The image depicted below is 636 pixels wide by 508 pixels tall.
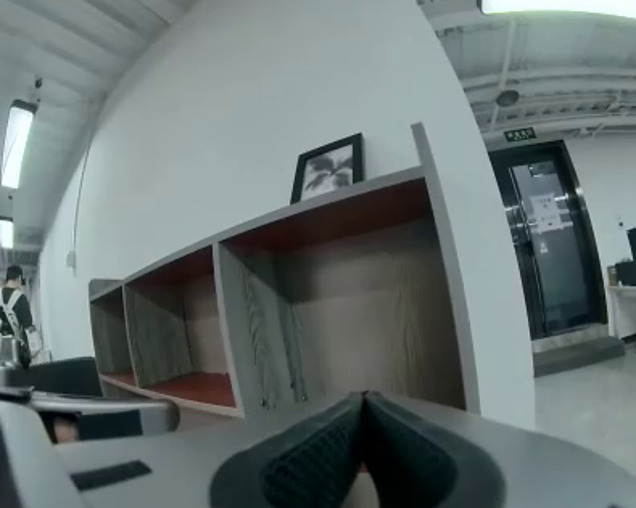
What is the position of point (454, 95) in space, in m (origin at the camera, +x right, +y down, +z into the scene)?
(0.197, -0.250, 0.301)

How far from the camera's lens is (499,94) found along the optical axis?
1.447 metres

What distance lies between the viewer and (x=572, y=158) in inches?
76.60

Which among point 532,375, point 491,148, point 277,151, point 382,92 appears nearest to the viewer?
point 532,375

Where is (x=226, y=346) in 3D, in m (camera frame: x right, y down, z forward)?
(-0.111, 0.106, 0.273)

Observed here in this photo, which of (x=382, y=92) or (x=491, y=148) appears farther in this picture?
(x=491, y=148)

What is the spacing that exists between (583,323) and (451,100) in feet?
11.053

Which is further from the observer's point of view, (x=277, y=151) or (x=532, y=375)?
(x=277, y=151)

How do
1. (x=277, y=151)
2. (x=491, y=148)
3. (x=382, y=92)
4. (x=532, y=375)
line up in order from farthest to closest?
1. (x=491, y=148)
2. (x=277, y=151)
3. (x=382, y=92)
4. (x=532, y=375)

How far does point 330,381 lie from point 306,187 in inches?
11.68

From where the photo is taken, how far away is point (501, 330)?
235 millimetres

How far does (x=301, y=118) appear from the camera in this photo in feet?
1.405

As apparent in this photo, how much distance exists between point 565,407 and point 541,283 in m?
1.503

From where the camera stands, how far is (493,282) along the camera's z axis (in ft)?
0.816

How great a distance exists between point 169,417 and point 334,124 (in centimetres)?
43.7

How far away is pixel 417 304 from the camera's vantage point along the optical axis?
0.296 m

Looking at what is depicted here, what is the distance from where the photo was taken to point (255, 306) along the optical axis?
12.82 inches

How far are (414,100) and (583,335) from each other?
335.2cm

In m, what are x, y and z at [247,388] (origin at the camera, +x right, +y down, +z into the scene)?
(-0.091, 0.161, 0.272)

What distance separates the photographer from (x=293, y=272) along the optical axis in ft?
1.292

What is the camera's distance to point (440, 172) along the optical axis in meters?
0.298

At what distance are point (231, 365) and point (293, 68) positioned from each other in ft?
1.845

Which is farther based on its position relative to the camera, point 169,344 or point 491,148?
point 491,148
